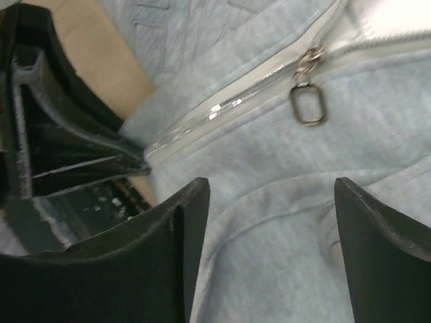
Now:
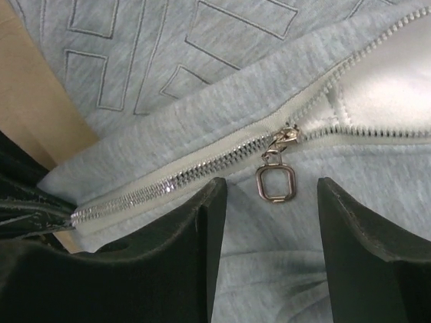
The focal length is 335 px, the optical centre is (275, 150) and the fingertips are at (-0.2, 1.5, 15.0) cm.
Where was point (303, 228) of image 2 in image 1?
[339, 149]
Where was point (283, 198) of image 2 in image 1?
[317, 120]
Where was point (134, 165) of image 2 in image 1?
[187, 99]
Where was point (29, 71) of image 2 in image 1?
[110, 51]
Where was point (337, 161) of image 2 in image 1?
[363, 76]
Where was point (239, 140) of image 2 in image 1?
[273, 66]
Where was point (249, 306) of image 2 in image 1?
[297, 231]
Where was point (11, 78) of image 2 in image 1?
[96, 58]
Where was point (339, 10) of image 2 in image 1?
out of view
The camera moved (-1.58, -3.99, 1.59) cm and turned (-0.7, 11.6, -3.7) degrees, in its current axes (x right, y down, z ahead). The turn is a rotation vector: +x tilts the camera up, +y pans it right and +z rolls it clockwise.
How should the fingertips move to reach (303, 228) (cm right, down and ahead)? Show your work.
In image 1: (339, 149)
Lens distortion: small
With the camera's turn undone = (339, 149) rotated by (0.7, -11.6, 3.7) degrees = (271, 147)
Parallax in y = 147 - 228 = -81 px
Pixels from centre = 147 - 150 = -3 px
Depth = (focal length × move down - pixels from centre × move ahead) / parallax = (335 × (-3.99) - (-3) × 1.59) / (-81) = (-1336.65 - (-4.77)) / (-81) = -1331.88 / (-81) = 16.4 cm
Right of the camera = (x - centre x) × depth / focal length = (303 - 275) × 16.4 / 335 = 1.4 cm
Down from the camera = (y - centre y) × depth / focal length = (228 - 150) × 16.4 / 335 = 3.8 cm
From the fingertips = (right, down, depth) - fingertips = (1.4, 3.8, 16.4) - (-0.2, 1.5, 15.0) = (1.6, 2.3, 1.4) cm
Between the fingers? no
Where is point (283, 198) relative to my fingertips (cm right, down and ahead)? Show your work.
In image 1: (317, 120)
Lens distortion: small
With the camera's turn undone = (317, 120) rotated by (0.7, -11.6, 3.7) degrees = (251, 117)
Parallax in y = 117 - 198 = -81 px
Pixels from centre = 117 - 150 = -33 px
Depth = (focal length × move down - pixels from centre × move ahead) / parallax = (335 × (-3.99) - (-33) × 1.59) / (-81) = (-1336.65 - (-52.47)) / (-81) = -1284.18 / (-81) = 15.9 cm
Right of the camera = (x - centre x) × depth / focal length = (283 - 275) × 15.9 / 335 = 0.4 cm
Down from the camera = (y - centre y) × depth / focal length = (198 - 150) × 15.9 / 335 = 2.3 cm
From the fingertips = (right, down, depth) - fingertips = (0.4, 2.3, 15.9) - (-0.2, 1.5, 15.0) = (0.6, 0.8, 0.9) cm
Between the fingers? maybe
